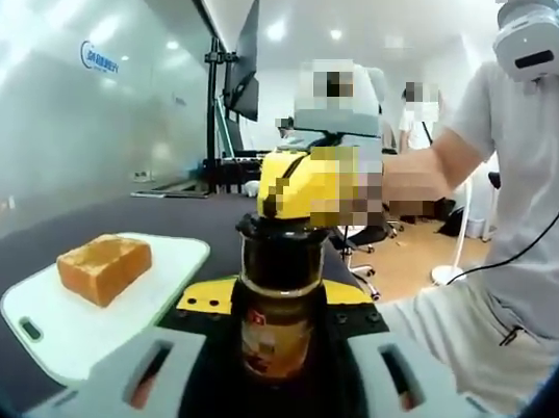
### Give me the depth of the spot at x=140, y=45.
Depth: 654 millimetres.

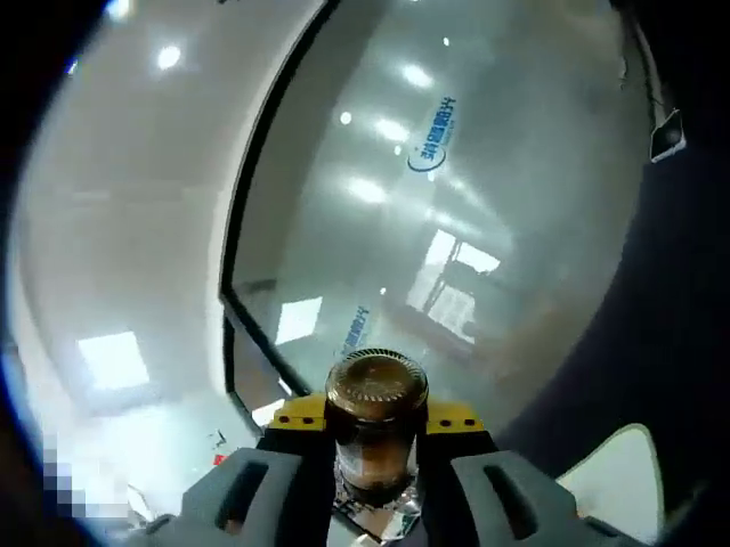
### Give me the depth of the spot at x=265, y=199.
Depth: 975 millimetres.

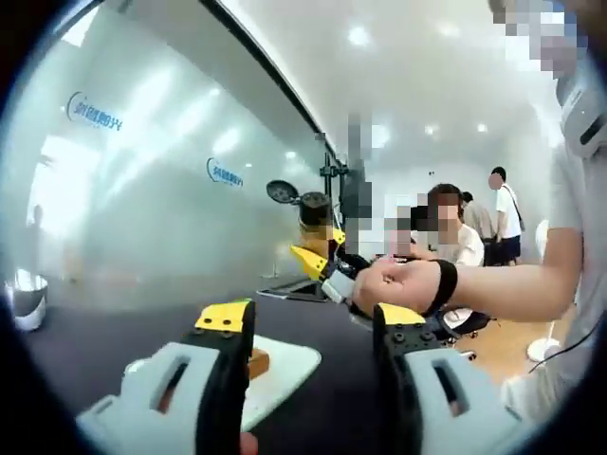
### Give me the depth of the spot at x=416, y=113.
Depth: 1698 millimetres.

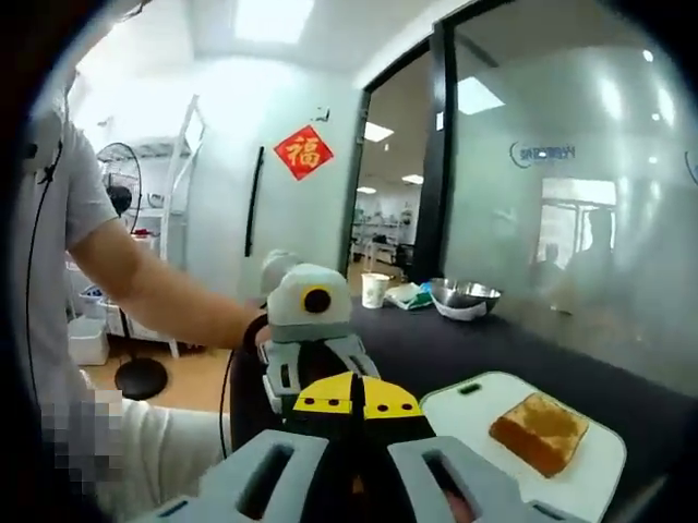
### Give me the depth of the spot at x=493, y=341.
Depth: 427 millimetres.

